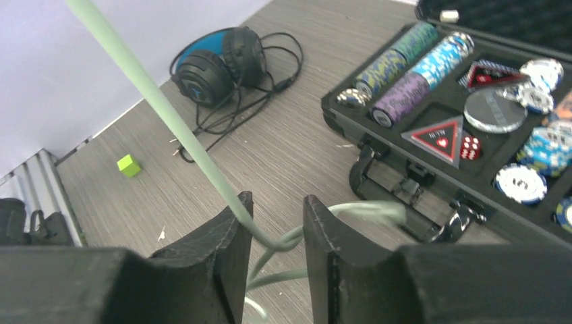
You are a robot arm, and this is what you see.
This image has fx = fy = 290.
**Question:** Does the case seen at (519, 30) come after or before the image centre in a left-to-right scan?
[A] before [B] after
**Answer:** B

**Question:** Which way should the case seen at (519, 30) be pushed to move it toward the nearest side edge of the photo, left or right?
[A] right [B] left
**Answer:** A

